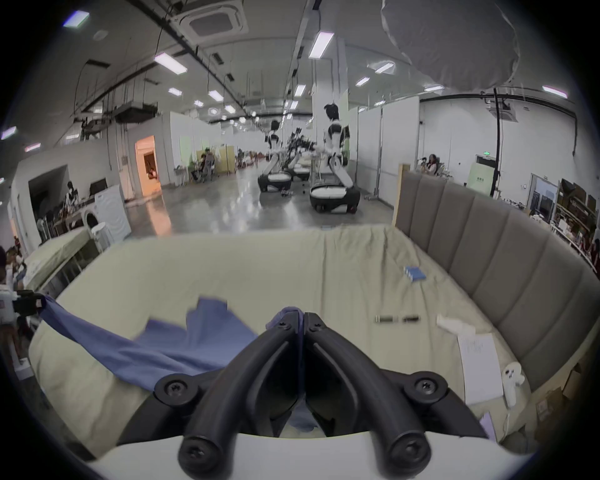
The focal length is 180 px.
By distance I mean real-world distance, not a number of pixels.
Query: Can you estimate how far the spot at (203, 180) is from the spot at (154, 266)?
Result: 256.4 inches
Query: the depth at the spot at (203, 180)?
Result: 231.8 inches
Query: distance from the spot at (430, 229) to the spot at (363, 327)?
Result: 21.9 inches
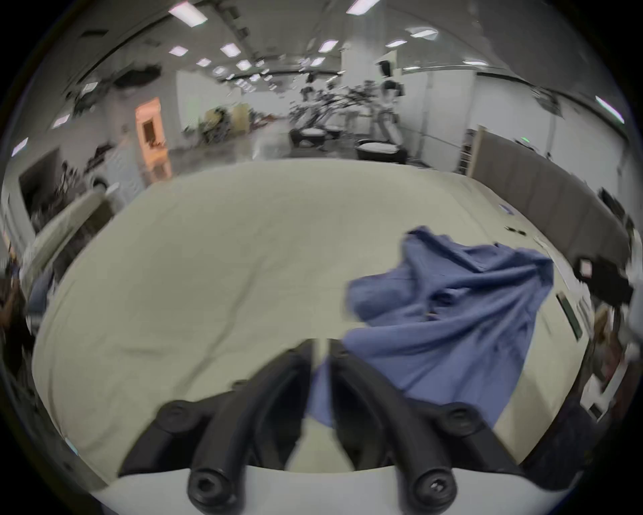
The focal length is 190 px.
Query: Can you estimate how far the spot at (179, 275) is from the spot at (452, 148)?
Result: 127.8 inches
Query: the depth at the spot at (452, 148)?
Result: 80.4 inches
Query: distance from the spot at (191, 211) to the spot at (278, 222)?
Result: 12.2 inches
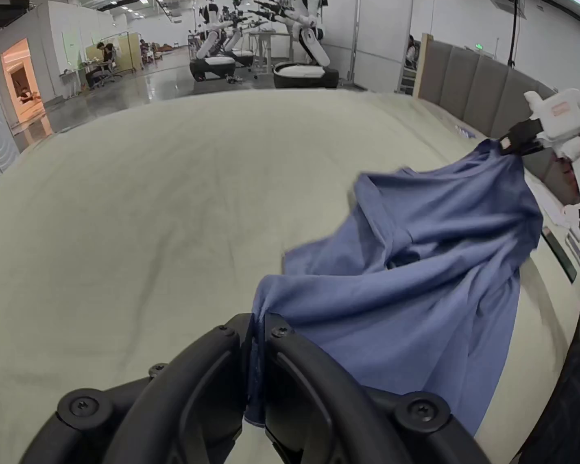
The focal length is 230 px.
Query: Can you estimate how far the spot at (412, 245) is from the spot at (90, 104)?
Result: 204.8 inches
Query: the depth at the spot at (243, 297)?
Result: 8.9 inches
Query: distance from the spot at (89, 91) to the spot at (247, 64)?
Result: 168.8 inches
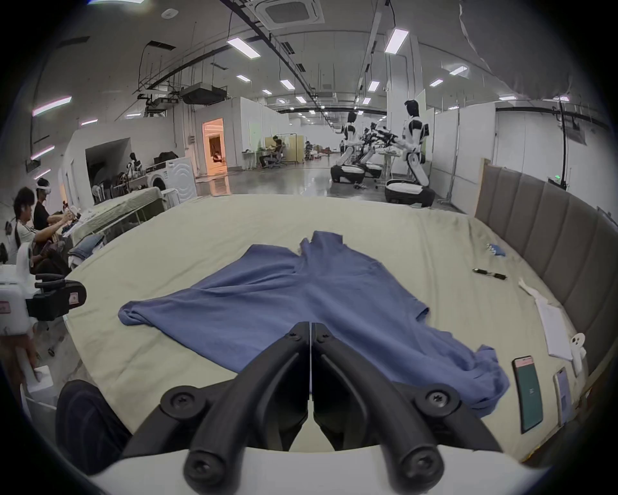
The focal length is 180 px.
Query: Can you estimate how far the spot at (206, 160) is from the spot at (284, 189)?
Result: 216.0 inches
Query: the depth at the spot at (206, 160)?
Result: 252.1 inches
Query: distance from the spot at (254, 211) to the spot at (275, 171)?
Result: 220.8 inches
